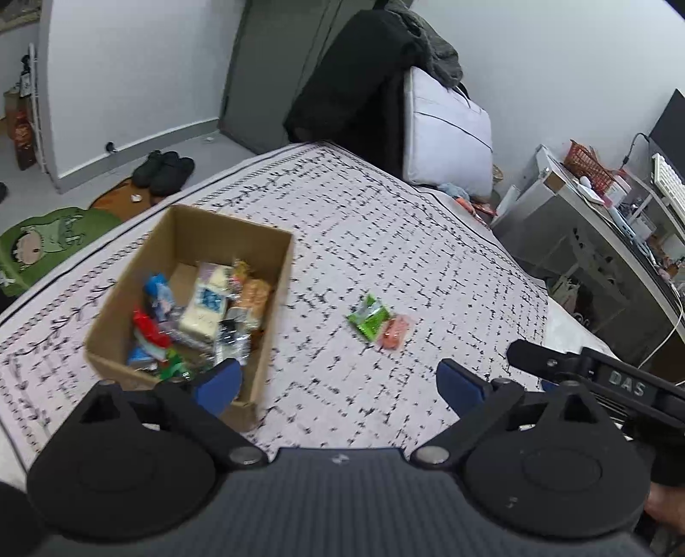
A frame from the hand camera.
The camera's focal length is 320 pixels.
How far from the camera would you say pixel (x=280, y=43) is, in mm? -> Estimated at 1079 mm.
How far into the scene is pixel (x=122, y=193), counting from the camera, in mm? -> About 1003 mm.
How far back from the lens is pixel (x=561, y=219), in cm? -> Close to 85.3 cm.
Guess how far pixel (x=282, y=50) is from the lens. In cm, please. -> The depth is 109.6 cm.
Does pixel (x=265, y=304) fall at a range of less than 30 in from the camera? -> Yes.
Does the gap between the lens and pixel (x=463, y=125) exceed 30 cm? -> Yes.
